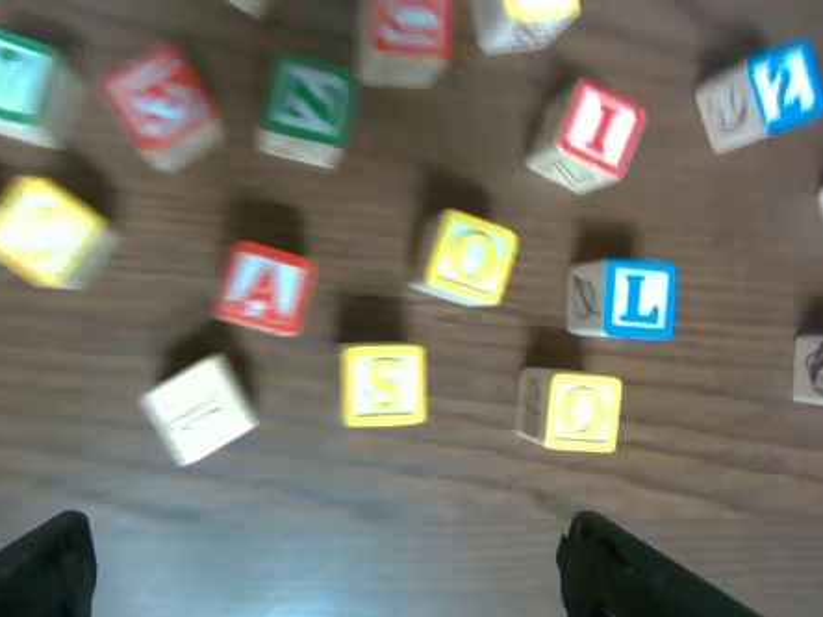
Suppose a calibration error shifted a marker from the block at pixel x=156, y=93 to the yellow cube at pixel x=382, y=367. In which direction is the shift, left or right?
right
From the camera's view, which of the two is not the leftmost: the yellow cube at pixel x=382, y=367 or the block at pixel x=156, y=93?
the yellow cube
